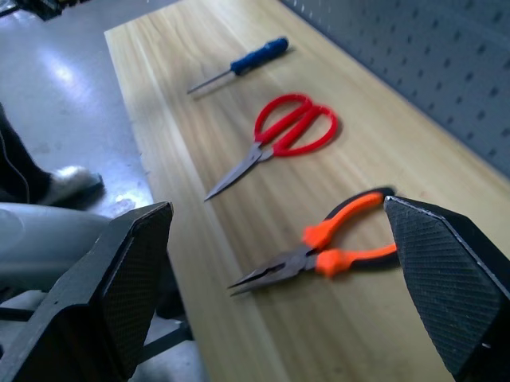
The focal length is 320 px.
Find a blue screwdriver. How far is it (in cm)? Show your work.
Pixel: (275, 48)
Endpoints: (187, 92), (288, 42)
Size in the image = √((288 − 187)² + (92 − 42)²) = 113 px
Physical size ≈ 15.4 cm
Distance = focal length × physical size ÷ size in the image = 320 × 15.4 ÷ 113 = 43.6 cm
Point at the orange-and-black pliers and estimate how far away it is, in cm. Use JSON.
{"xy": [331, 262], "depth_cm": 24.5}
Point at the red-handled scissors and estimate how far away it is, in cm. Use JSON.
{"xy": [301, 118], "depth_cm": 34.7}
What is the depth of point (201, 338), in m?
0.240
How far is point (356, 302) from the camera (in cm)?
23.2
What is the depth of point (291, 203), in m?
0.291
